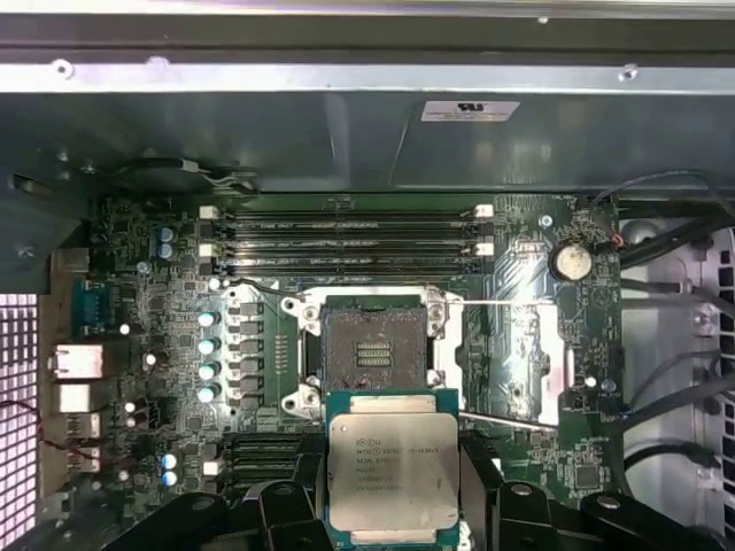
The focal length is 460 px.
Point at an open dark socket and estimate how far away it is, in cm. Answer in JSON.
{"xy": [370, 355], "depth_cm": 25.5}
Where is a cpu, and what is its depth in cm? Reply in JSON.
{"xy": [394, 470], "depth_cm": 14.9}
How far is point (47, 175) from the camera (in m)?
0.184
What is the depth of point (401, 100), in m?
0.139
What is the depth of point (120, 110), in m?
0.126
